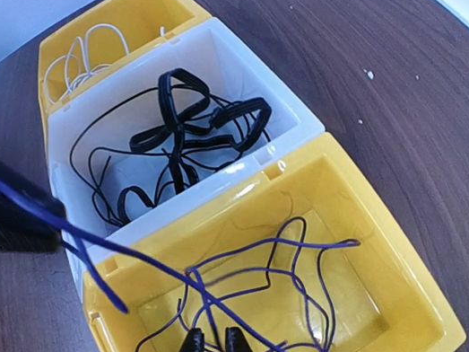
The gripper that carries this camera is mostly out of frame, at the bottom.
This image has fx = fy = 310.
Relative to where the jaws point in the wrist view, the bare yellow bin near (152,4) is 13.7 cm up.
Relative to where the jaws point in the wrist view, the white bin near (208,49) is 8.9 cm up.
To bring the tool in line with the bare yellow bin near (152,4), nudge it left.
The distance from the camera to the bare yellow bin near (152,4) is 26.1 cm.
The lateral offset of the white bin near (208,49) from the gripper fingertips is 0.3 cm to the left.
Looking down the gripper's axis, the fingertips are behind the white bin near (208,49) by 15.9 cm.
